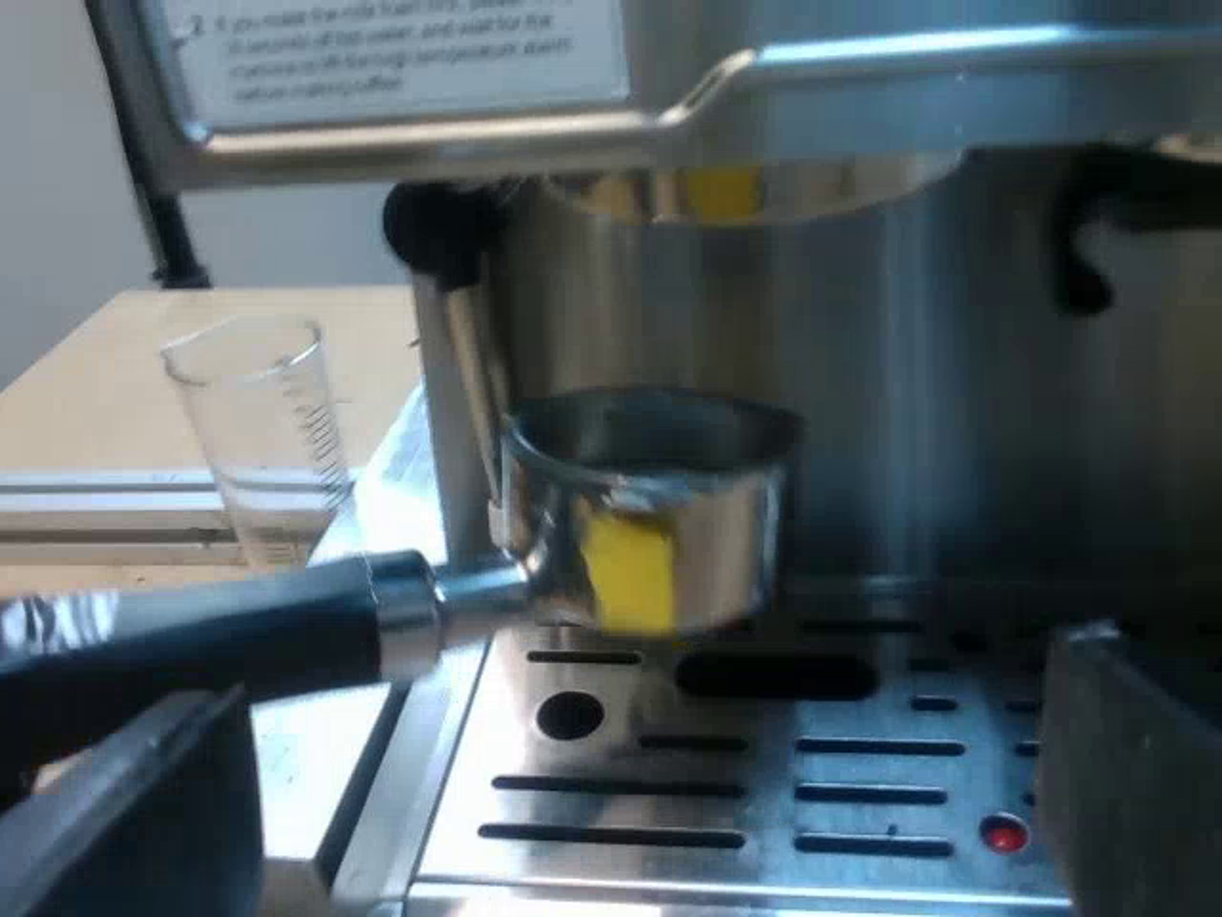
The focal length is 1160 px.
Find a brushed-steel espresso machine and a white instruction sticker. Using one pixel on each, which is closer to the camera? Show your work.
Brushed-steel espresso machine: pixel (909, 234), depth ≈ 30.2 cm
White instruction sticker: pixel (260, 62), depth ≈ 18.3 cm
Depths: 18.3 < 30.2
Answer: white instruction sticker
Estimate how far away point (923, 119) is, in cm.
17.6
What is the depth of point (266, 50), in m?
0.182
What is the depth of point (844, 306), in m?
0.313
